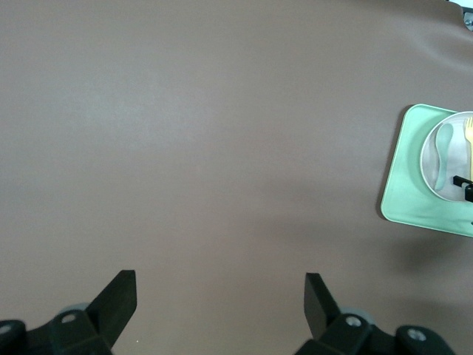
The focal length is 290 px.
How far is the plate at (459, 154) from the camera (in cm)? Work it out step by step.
Actual size ≈ 18.0 cm
Edge pixels: (444, 198), (446, 117)
Size in the image = √((446 − 444)² + (198 − 117)²) = 81 px
Distance = focal length × actual size / size in the image = 290 × 18.0 / 81 = 64.4 cm
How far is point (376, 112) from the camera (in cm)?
62.7
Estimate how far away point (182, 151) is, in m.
0.619
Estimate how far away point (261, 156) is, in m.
0.627
